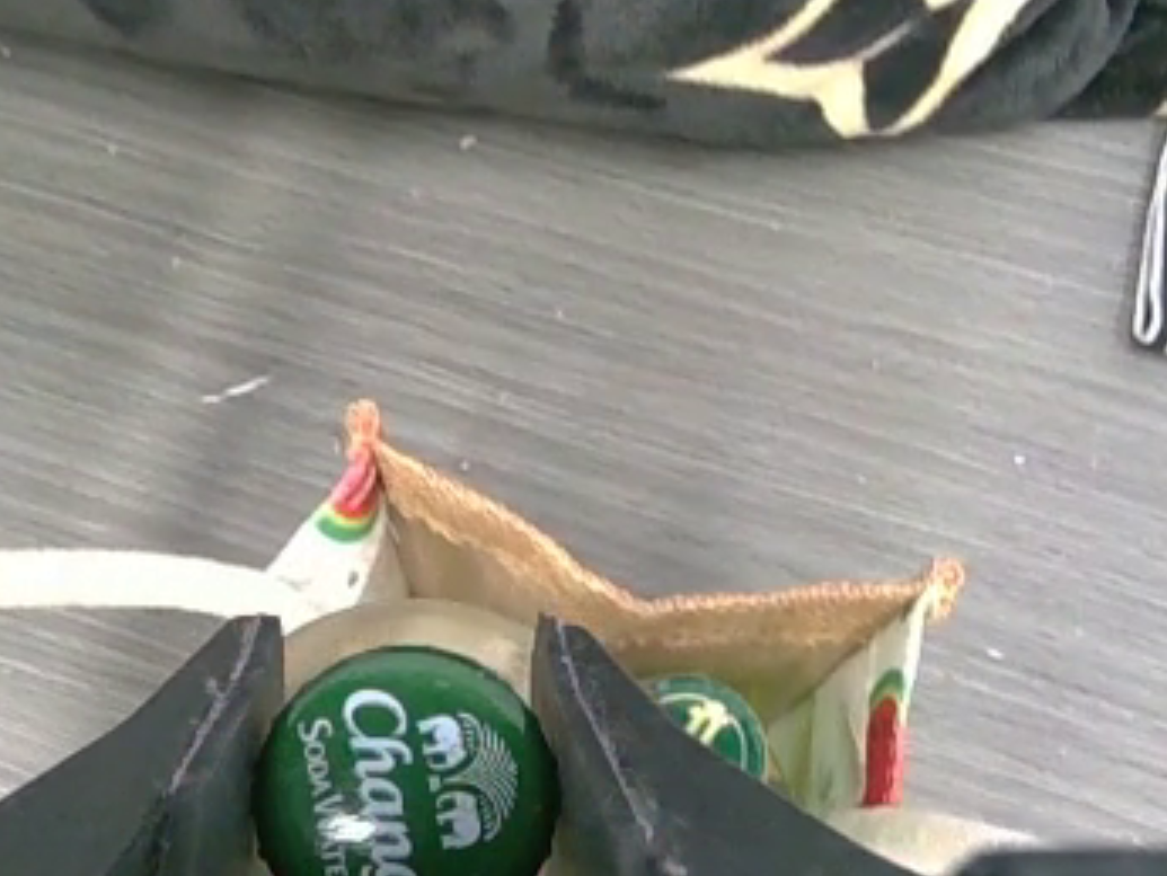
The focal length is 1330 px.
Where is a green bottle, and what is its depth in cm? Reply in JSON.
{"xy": [410, 772], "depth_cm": 11.6}
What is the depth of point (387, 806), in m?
0.116
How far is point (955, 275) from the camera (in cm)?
44.0
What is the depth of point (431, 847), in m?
0.115
